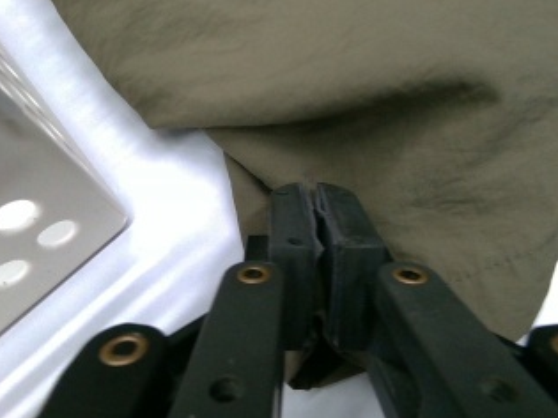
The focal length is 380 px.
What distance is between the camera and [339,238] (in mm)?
80

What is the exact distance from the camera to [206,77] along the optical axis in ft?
0.405

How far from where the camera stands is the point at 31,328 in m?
0.111

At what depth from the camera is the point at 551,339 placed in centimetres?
6.0

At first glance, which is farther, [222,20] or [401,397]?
[222,20]

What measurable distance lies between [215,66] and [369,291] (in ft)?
0.292

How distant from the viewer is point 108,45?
129mm

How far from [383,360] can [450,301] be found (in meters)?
0.019

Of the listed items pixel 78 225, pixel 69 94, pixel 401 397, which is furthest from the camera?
pixel 69 94

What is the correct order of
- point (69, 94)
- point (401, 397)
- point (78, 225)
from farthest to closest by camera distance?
point (69, 94) → point (78, 225) → point (401, 397)

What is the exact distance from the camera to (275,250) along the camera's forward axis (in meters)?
0.079

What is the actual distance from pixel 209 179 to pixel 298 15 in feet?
0.237

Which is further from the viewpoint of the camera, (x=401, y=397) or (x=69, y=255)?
(x=69, y=255)

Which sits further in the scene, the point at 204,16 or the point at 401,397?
the point at 204,16

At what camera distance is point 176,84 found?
121 mm

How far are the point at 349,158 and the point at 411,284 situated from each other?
54 mm

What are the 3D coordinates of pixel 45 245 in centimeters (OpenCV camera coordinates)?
(-5.9, 0.9, 9.6)

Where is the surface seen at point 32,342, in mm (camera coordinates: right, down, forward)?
(-71, 38, 109)

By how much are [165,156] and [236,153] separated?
0.094 ft

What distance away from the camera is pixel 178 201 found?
0.122 meters

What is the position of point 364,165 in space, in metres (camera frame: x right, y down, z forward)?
(0.025, -0.013, 0.113)

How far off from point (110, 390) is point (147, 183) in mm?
82

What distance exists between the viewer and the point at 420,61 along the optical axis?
0.127 meters
